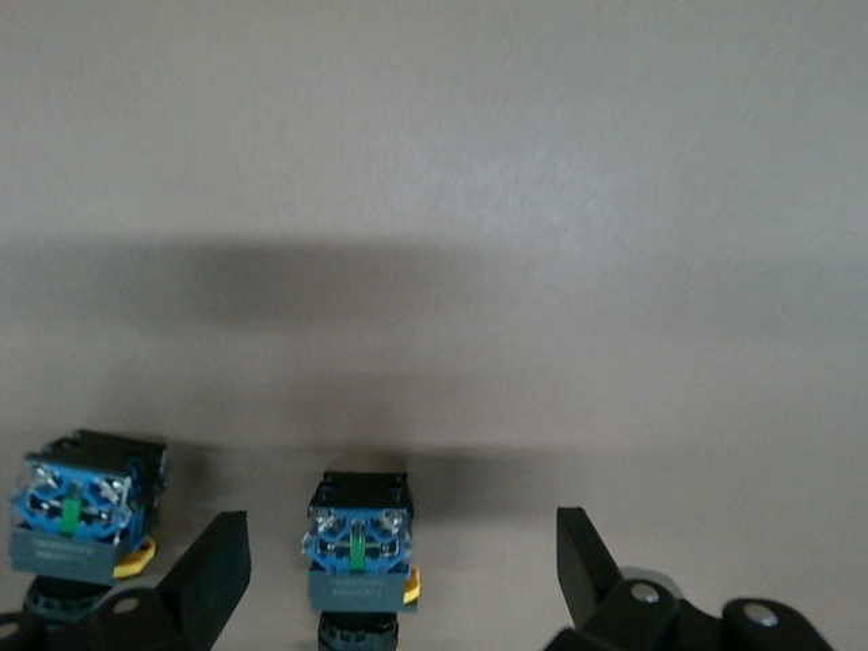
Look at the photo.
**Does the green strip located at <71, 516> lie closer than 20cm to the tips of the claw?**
Yes.

